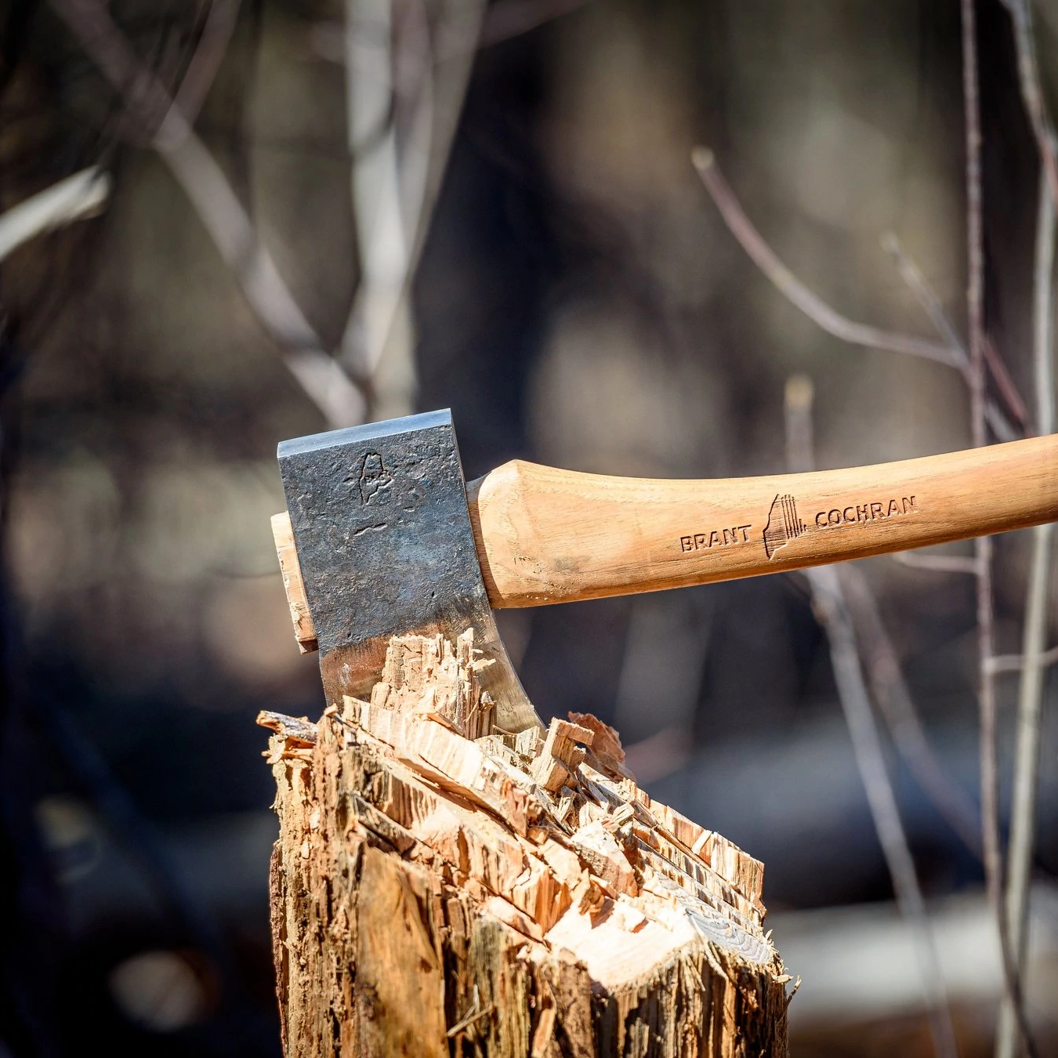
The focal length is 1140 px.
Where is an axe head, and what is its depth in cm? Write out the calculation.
Pixel: (390, 552)
Endpoints: (339, 430), (500, 726)
Size in the image = sqrt((500 - 339)^2 + (726 - 430)^2) = 337 px
Real size ≈ 13.7 cm
Distance from the camera = focal length * real size / size in the image = 1140 * 13.7 / 337 = 46.3 cm
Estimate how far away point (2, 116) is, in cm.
72.2
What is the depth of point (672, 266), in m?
0.81
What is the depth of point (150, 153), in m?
0.76
